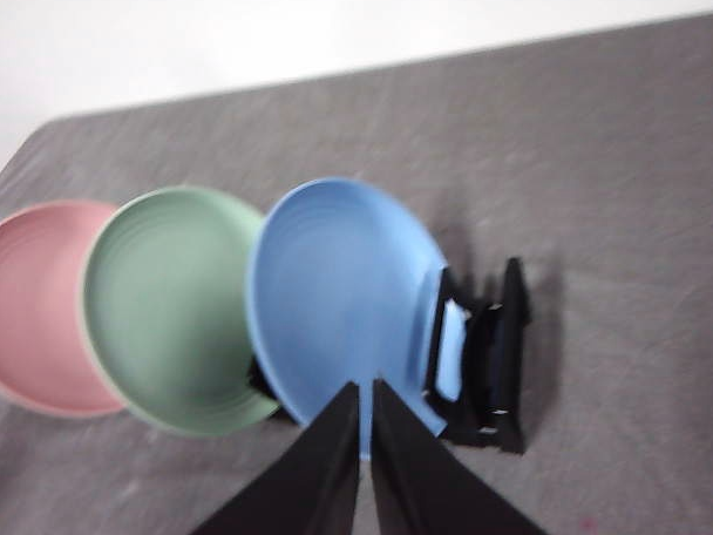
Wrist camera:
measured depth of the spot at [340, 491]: 90 millimeters
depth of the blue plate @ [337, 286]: 382 millimeters
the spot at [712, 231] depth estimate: 416 millimeters
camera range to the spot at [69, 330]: 486 millimeters
